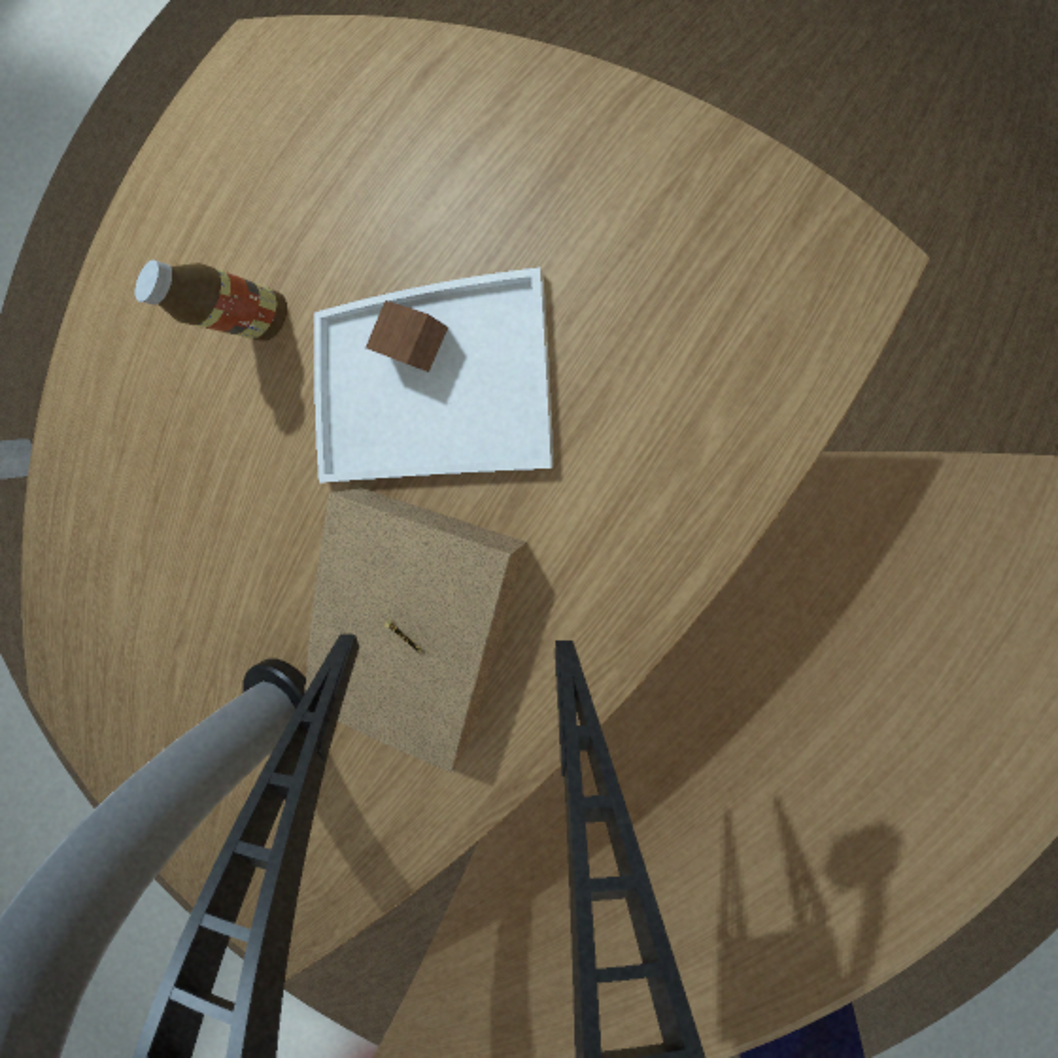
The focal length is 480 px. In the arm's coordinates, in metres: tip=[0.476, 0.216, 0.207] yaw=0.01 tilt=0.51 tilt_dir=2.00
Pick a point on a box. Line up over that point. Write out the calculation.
Box: pixel (422, 599)
Where the gripper would land: (569, 522)
Gap right in the picture ~ -0.088 m
Gap up in the picture ~ -0.047 m
Picture right, in the arm's axes = (cos(yaw), sin(yaw)) = (cos(0.01), sin(0.01)) = (1.000, 0.010)
Picture up, in the arm's axes = (-sin(yaw), cos(yaw)) = (-0.010, 1.000)
Move = gap right * picture right + gap up * picture up = -0.088 * (1.000, 0.010) + (-0.047) * (-0.010, 1.000) = (-0.088, -0.048) m
Goal = tip + move = (0.476, 0.216) + (-0.088, -0.048) = (0.388, 0.168) m
Distance to move = sqrt((-0.088)**2 + (-0.048)**2) = 0.100 m
Lined up to begin with (within 0.02 m)? 0.100 >= 0.02, so no
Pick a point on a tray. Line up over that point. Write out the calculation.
Tray: pixel (448, 403)
Where the gripper would land: (569, 522)
Gap right in the picture ~ -0.085 m
Gap up in the picture ~ 0.082 m
Picture right, in the arm's axes = (cos(yaw), sin(yaw)) = (cos(0.01), sin(0.01)) = (1.000, 0.010)
Picture up, in the arm's axes = (-sin(yaw), cos(yaw)) = (-0.010, 1.000)
Move = gap right * picture right + gap up * picture up = -0.085 * (1.000, 0.010) + 0.082 * (-0.010, 1.000) = (-0.086, 0.081) m
Goal = tip + move = (0.476, 0.216) + (-0.086, 0.081) = (0.390, 0.297) m
Distance to move = sqrt((-0.086)**2 + 0.081**2) = 0.118 m
Lined up to begin with (within 0.02 m)? 0.118 >= 0.02, so no
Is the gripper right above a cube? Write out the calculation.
Cube: pixel (407, 335)
Where the gripper would land: (569, 522)
Gap right in the picture ~ -0.102 m
Gap up in the picture ~ 0.124 m
Picture right, in the arm's axes = (cos(yaw), sin(yaw)) = (cos(0.01), sin(0.01)) = (1.000, 0.010)
Picture up, in the arm's axes = (-sin(yaw), cos(yaw)) = (-0.010, 1.000)
Move = gap right * picture right + gap up * picture up = -0.102 * (1.000, 0.010) + 0.124 * (-0.010, 1.000) = (-0.103, 0.123) m
Goal = tip + move = (0.476, 0.216) + (-0.103, 0.123) = (0.373, 0.339) m
Distance to move = sqrt((-0.103)**2 + 0.123**2) = 0.160 m
Lined up (within 0.02 m)? 0.160 >= 0.02, so no
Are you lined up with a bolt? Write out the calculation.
Bolt: pixel (390, 624)
Where the gripper would land: (569, 522)
Gap right in the picture ~ -0.111 m
Gap up in the picture ~ -0.065 m
Picture right, in the arm's axes = (cos(yaw), sin(yaw)) = (cos(0.01), sin(0.01)) = (1.000, 0.010)
Picture up, in the arm's axes = (-sin(yaw), cos(yaw)) = (-0.010, 1.000)
Move = gap right * picture right + gap up * picture up = -0.111 * (1.000, 0.010) + (-0.065) * (-0.010, 1.000) = (-0.110, -0.066) m
Goal = tip + move = (0.476, 0.216) + (-0.110, -0.066) = (0.366, 0.150) m
Distance to move = sqrt((-0.110)**2 + (-0.066)**2) = 0.128 m
Lined up (within 0.02 m)? 0.128 >= 0.02, so no
